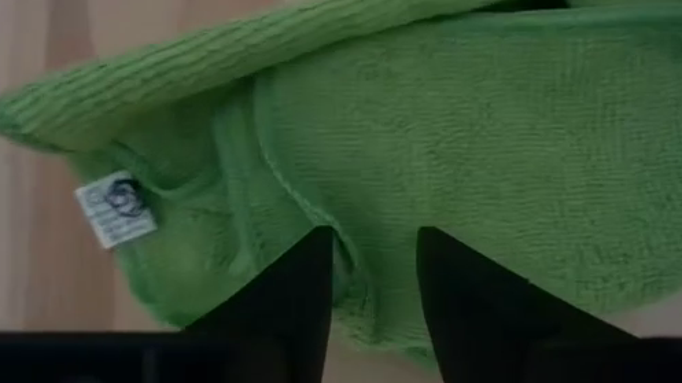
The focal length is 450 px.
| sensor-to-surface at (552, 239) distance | 12.0 cm |
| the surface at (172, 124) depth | 12.4 cm |
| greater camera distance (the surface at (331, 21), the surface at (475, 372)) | the surface at (331, 21) |
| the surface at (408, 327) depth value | 12.2 cm |
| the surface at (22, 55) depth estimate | 16.2 cm |
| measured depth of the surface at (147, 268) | 12.6 cm |
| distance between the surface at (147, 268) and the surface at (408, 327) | 7.5 cm |
